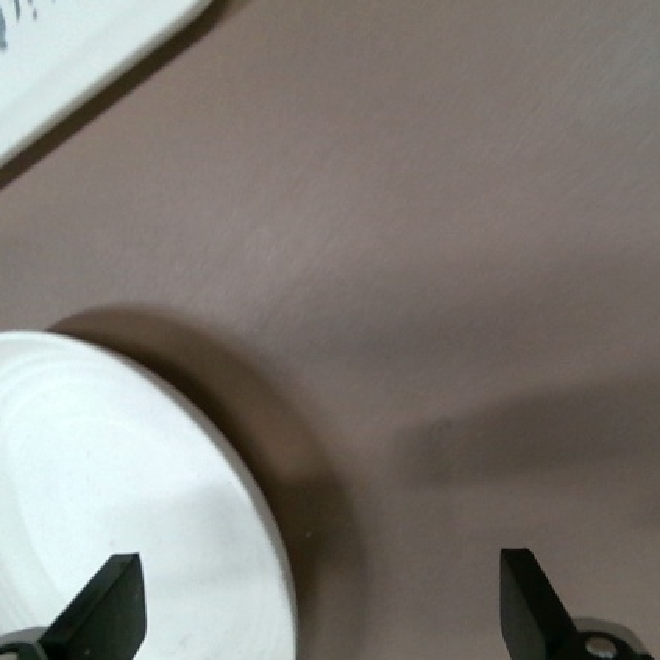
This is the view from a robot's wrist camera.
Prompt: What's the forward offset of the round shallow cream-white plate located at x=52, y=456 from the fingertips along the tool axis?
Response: 9.7 centimetres

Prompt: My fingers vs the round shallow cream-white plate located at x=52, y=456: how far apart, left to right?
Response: 12.2 centimetres left

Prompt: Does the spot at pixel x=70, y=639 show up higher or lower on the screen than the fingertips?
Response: lower

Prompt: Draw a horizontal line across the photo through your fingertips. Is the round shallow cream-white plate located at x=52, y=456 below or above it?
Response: above

